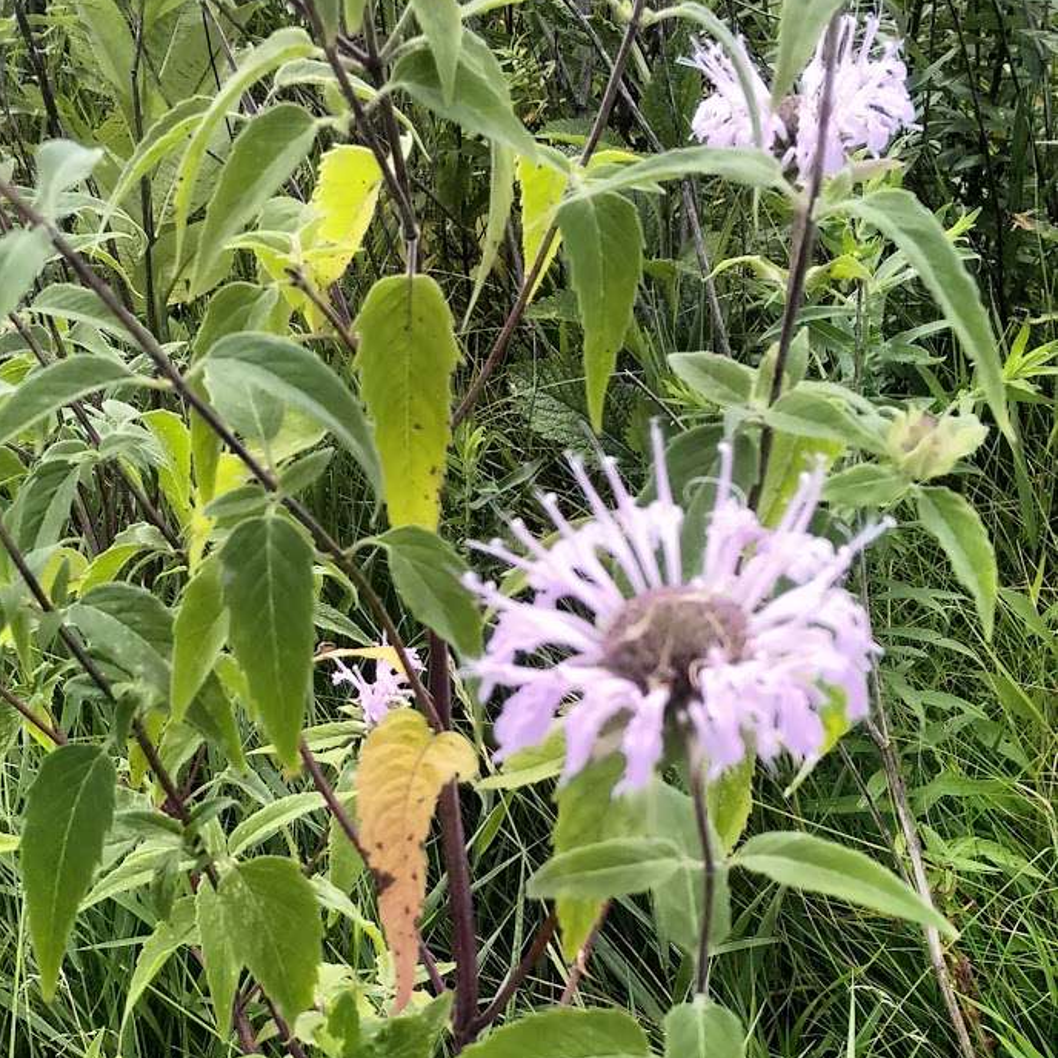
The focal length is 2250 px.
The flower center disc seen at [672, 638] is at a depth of 32.7 centimetres.
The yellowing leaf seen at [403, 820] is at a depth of 38.9 centimetres.
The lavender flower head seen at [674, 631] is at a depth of 32.8 centimetres.
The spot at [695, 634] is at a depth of 32.8 centimetres.
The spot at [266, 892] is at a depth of 44.1 centimetres.
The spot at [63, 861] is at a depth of 41.9 centimetres.
